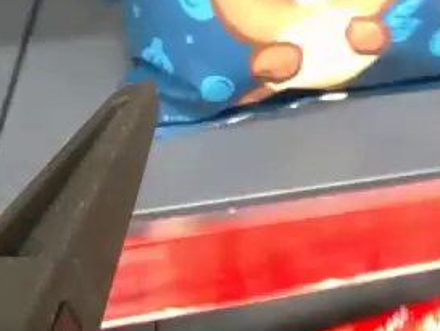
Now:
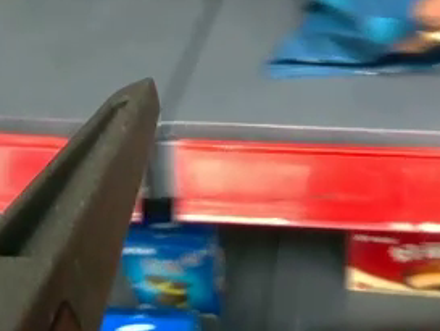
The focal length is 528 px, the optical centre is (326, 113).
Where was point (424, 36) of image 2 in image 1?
[267, 86]
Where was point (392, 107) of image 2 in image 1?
[242, 167]
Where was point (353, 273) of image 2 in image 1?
hidden
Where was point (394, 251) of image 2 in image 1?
hidden
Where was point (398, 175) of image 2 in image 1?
[259, 243]
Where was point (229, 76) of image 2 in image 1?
[50, 159]
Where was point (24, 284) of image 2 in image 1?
on the gripper
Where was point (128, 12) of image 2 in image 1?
out of view
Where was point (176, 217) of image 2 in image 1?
out of view
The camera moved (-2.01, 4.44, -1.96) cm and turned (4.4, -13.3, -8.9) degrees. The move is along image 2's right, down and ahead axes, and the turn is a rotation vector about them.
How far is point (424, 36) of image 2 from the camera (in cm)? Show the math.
Match in image 1: (267, 86)
Lens distortion: small
Without the rotation = (267, 86) rotated by (-4.4, 13.3, 8.9) degrees = (391, 127)
Disparity in y = 127 - 36 = 91 px
Pixels from centre = 127 - 113 = 14 px
Depth = (focal length · move down - pixels from centre · move ahead) / disparity = (528 · 4.44 - 14 · (-1.96)) / 91 = (2344.32 - (-27.44)) / 91 = 2371.76 / 91 = 26.1 cm
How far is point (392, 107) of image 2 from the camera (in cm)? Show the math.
Match in image 1: (242, 167)
Lens distortion: small
Without the rotation = (242, 167) rotated by (-4.4, 13.3, 8.9) degrees = (354, 203)
Disparity in y = 203 - 107 = 96 px
Pixels from centre = 203 - 113 = 90 px
Depth = (focal length · move down - pixels from centre · move ahead) / disparity = (528 · 4.44 - 90 · (-1.96)) / 96 = (2344.32 - (-176.4)) / 96 = 2520.72 / 96 = 26.3 cm
